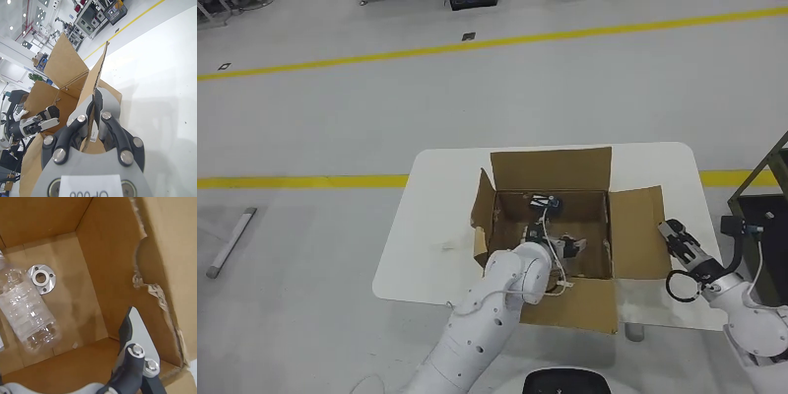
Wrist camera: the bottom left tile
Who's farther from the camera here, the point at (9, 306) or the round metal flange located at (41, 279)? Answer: the round metal flange located at (41, 279)
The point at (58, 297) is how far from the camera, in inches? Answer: roughly 12.3 inches
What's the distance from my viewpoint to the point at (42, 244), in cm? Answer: roughly 31.0 centimetres
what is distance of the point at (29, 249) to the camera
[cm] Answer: roughly 29.7 centimetres
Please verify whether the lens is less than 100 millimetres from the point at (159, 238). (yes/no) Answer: no
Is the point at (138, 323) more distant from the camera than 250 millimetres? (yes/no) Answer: no
